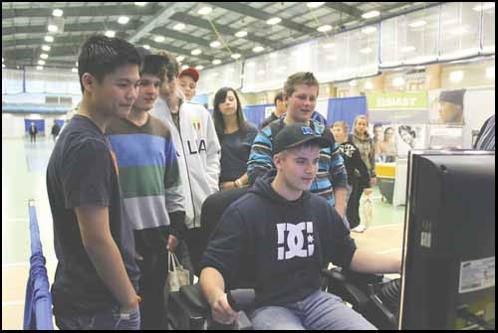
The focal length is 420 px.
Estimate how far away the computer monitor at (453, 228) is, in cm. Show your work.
Endpoints: (447, 150), (446, 329)
Real span ~ 29.5 cm
Span in pixels = sqrt((447 - 446)**2 + (329 - 150)**2) = 179 px
Depth = focal length * real span / span in pixels = 420 * 29.5 / 179 = 69.2 cm
